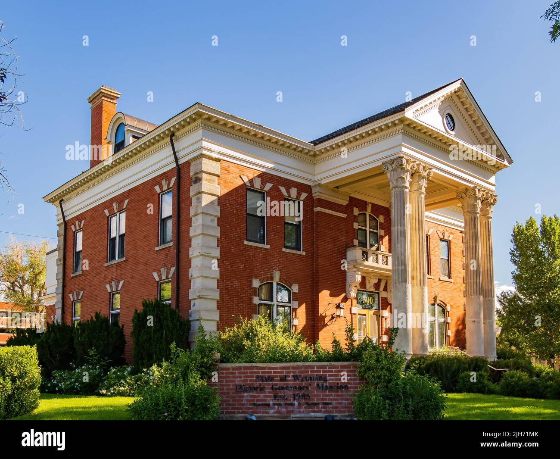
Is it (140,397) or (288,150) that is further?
(288,150)

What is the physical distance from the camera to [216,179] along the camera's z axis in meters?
22.5

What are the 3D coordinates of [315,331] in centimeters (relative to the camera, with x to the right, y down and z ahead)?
(152, 435, 2500)

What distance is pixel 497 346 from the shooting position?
36.5 meters

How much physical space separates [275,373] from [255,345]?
4329 millimetres

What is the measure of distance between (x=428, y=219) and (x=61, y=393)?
68.0 feet

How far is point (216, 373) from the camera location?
14.8 meters

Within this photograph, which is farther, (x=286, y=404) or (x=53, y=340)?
(x=53, y=340)

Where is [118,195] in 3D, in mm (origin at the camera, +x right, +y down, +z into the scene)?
(-7744, -1650, 27969)

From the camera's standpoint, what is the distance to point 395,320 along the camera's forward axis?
21891 millimetres

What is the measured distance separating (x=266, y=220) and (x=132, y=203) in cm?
672

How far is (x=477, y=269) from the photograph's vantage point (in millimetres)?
26516

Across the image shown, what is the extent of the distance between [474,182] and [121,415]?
64.0 ft

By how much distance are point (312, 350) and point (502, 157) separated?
47.6 feet

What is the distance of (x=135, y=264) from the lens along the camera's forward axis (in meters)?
25.8

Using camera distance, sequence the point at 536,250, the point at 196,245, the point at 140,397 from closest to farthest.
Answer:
the point at 140,397 < the point at 196,245 < the point at 536,250

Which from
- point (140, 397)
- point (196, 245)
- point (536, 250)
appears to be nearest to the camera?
point (140, 397)

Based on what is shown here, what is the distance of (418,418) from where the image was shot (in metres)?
12.4

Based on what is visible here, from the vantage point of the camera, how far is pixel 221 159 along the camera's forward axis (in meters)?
22.8

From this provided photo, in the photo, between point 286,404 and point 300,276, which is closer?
point 286,404

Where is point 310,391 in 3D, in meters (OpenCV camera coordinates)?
(0.77, 4.02, 14.54)

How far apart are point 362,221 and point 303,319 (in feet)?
20.7

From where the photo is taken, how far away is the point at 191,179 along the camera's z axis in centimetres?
2273
